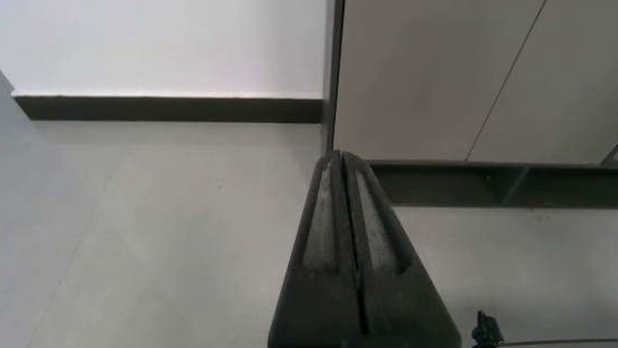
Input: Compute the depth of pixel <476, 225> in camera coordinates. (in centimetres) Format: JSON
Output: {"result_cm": 63.6}
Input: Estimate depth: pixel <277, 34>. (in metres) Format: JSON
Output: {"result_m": 0.644}
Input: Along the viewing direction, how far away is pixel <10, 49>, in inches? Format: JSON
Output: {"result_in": 25.4}
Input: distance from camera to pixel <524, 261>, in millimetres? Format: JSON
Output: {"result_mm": 595}
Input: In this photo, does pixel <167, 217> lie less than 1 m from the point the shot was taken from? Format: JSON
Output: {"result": true}
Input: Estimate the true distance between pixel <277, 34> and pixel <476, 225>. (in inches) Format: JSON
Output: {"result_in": 19.3}
